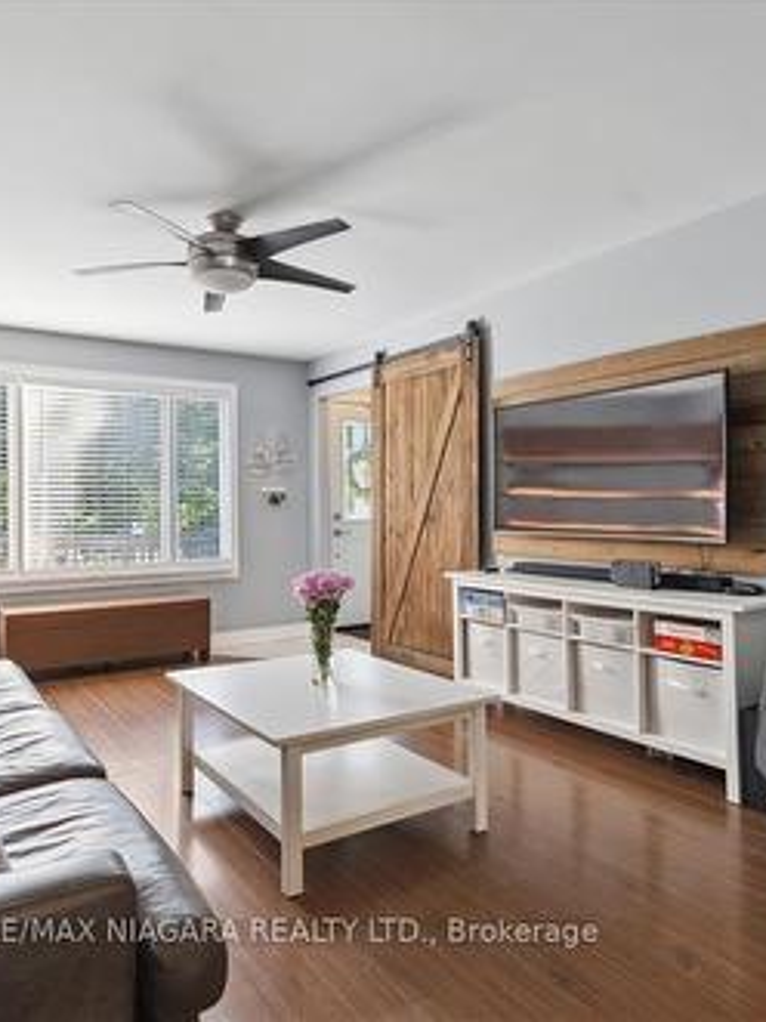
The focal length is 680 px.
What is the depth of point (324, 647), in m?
2.590
